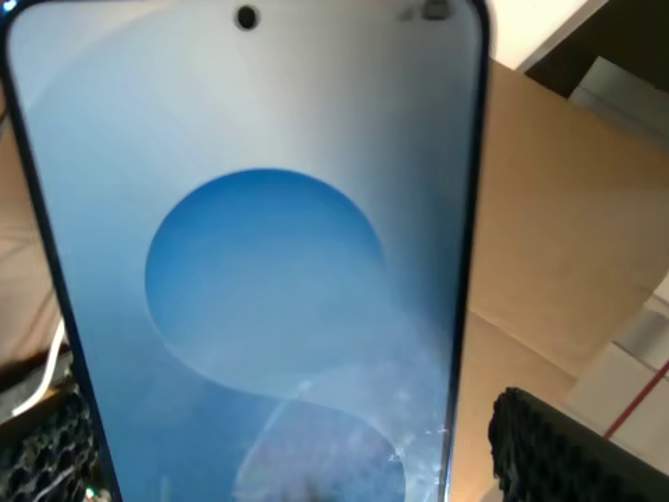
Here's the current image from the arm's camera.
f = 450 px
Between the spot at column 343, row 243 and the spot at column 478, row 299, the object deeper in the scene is the spot at column 478, row 299.
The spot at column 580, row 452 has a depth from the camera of 7.1 centimetres.
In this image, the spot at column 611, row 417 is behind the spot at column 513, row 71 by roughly 176.7 centimetres.
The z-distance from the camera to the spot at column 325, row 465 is 9.6 centimetres.
